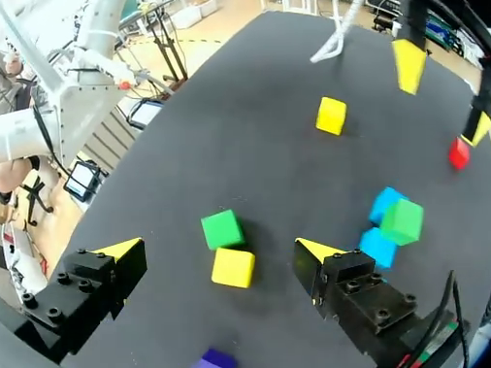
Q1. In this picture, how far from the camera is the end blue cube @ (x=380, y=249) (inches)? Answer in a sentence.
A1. The camera is 5.3 in from the end blue cube @ (x=380, y=249).

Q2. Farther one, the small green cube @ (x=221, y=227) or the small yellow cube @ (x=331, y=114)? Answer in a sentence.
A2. The small yellow cube is the more distant one.

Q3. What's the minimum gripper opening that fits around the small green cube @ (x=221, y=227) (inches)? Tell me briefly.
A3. About 1.2 in across.

